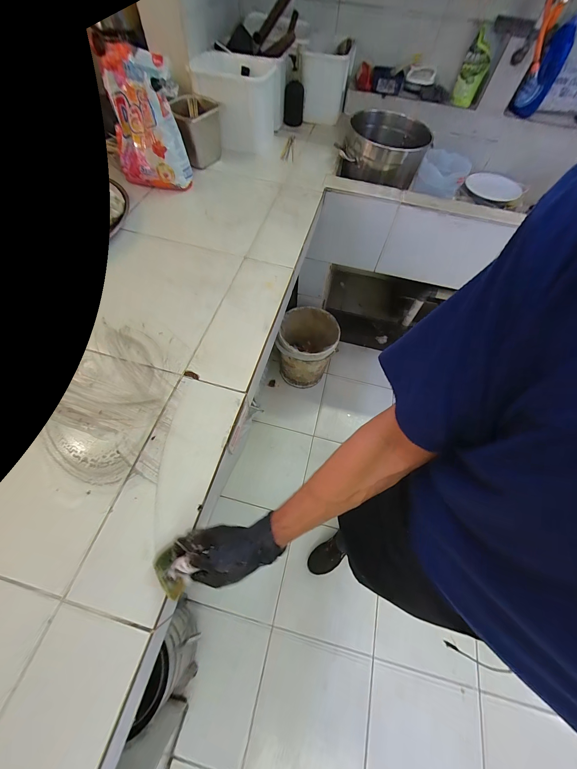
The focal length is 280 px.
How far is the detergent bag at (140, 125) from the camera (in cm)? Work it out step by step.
Edge pixels: (127, 43), (160, 189)
Actual size ≈ 43.2 cm
Apparent size = sqrt((160 - 127)^2 + (189 - 43)^2) = 150 px
Distance from the camera = focal length * actual size / apparent size = 280 * 43.2 / 150 = 80.6 cm
